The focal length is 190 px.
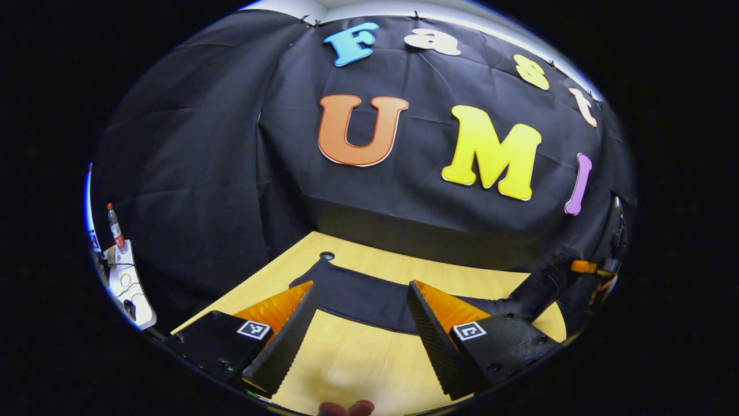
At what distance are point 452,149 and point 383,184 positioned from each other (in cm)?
26.3

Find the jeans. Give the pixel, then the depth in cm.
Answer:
(369, 300), 42.5 cm

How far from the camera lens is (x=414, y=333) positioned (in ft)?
1.069

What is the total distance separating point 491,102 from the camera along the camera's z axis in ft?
1.353

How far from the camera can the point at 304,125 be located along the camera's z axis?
0.601 meters

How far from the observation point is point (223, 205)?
22.45 inches

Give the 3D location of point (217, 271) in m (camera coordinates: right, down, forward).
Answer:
(-0.684, 0.310, 0.586)

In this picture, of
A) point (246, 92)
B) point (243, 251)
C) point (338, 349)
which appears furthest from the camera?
point (243, 251)

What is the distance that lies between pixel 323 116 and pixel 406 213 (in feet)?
1.654

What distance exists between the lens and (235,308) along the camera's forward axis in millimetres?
291

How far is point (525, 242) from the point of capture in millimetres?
540

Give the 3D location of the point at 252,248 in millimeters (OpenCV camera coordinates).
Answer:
(-539, 194, 718)

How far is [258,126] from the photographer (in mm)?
584

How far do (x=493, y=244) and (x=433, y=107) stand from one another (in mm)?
588

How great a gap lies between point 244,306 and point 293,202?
51.9 centimetres

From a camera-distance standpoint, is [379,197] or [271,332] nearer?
[271,332]

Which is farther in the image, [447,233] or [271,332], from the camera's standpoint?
[447,233]

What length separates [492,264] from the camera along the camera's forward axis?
61.1 centimetres

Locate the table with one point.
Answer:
[358, 364]
